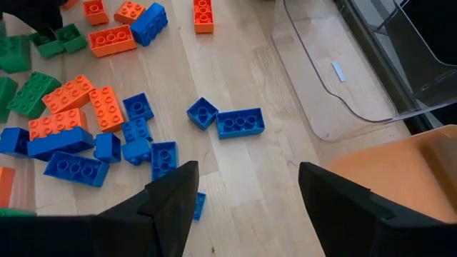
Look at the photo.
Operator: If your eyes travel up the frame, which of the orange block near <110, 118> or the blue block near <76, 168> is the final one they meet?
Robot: the orange block
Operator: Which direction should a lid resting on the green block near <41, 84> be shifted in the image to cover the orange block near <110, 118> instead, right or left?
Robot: right
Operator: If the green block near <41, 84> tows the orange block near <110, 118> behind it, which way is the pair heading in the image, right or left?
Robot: left
